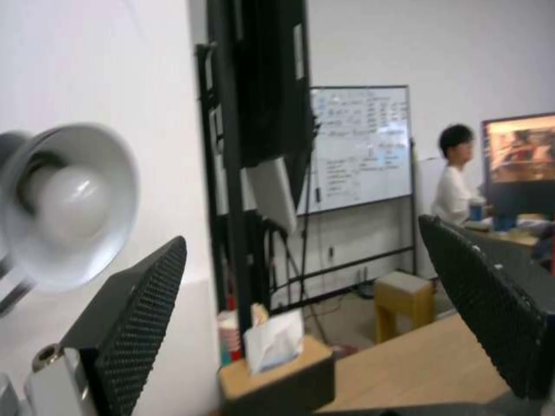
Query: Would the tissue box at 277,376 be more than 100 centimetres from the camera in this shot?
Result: No
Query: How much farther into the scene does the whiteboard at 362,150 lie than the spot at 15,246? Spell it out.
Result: Two hundred sixty centimetres
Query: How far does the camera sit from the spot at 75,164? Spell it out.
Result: Twenty-five centimetres
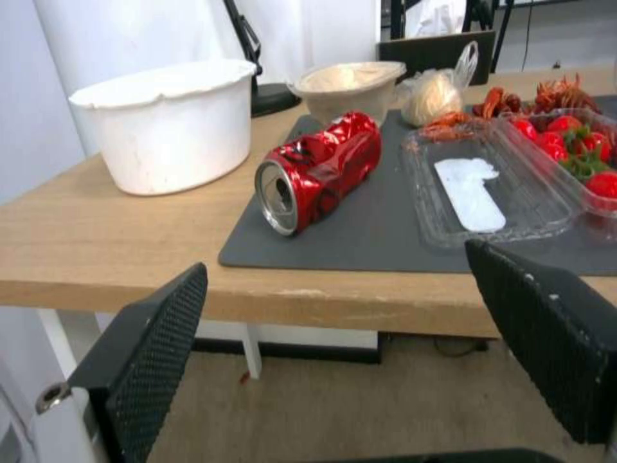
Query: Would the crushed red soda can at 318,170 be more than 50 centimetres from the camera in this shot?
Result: No
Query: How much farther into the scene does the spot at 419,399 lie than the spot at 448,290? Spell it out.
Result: Eighty centimetres
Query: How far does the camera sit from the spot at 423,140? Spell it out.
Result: Forty centimetres
